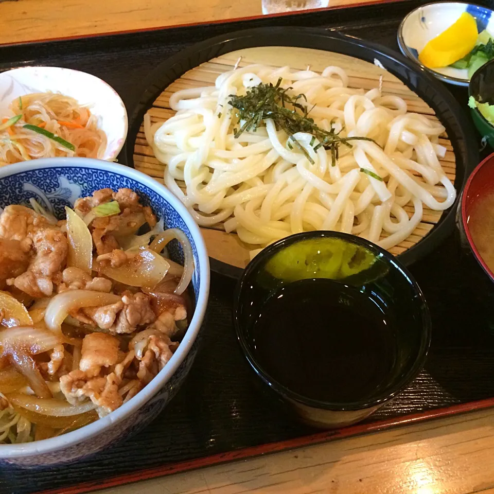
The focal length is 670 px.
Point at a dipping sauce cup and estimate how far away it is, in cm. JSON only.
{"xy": [331, 325], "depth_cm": 33.1}
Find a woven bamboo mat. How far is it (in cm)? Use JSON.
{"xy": [298, 62], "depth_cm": 48.0}
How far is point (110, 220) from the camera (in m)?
0.316
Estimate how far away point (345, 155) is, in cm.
42.4
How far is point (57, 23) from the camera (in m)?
0.525
